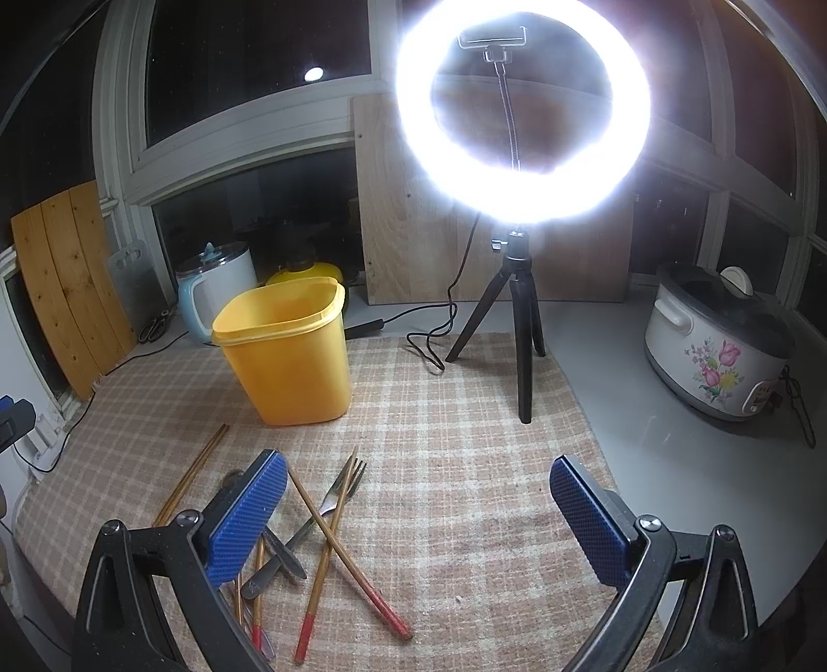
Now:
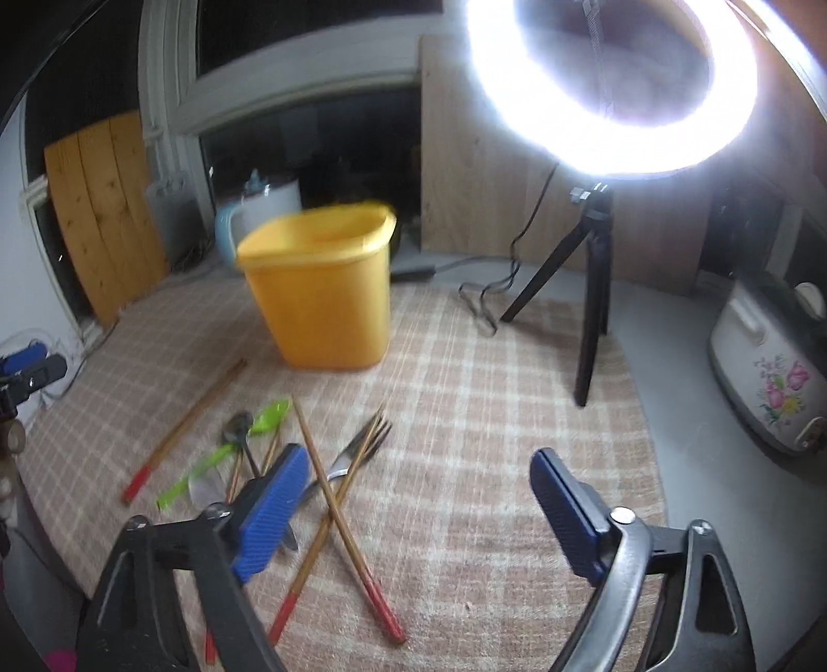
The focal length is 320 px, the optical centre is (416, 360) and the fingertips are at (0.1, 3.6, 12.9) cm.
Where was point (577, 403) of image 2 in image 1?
[522, 420]
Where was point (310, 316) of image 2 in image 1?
[282, 380]
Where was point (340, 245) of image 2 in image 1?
[302, 319]
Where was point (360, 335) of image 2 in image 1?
[327, 391]
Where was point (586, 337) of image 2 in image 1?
[521, 364]
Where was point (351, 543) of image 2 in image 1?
[350, 563]
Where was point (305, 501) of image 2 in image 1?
[304, 536]
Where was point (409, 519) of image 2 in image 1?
[394, 538]
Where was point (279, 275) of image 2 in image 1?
[251, 347]
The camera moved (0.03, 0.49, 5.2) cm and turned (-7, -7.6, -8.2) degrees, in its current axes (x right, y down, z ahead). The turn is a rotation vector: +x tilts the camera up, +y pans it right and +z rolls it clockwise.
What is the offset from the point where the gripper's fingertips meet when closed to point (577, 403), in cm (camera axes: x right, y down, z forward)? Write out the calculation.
Match in image 1: (522, 420)
Lens distortion: too large to triangulate
Depth ≈ 28.5 cm
Right of the camera ≈ 15.9 cm
Down from the camera ≈ 4.3 cm
Offset = (right, down, depth) − fingertips = (15.9, 4.3, 28.5) − (0.1, 3.6, 12.9) = (15.8, 0.7, 15.6) cm
Between the fingers? no
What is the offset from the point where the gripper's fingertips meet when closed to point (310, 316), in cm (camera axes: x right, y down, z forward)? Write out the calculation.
Match in image 1: (282, 380)
Lens distortion: too large to triangulate
Depth ≈ 27.7 cm
Right of the camera ≈ -9.6 cm
Down from the camera ≈ -4.0 cm
Offset = (right, down, depth) − fingertips = (-9.6, -4.0, 27.7) − (0.1, 3.6, 12.9) = (-9.7, -7.6, 14.8) cm
Between the fingers? no
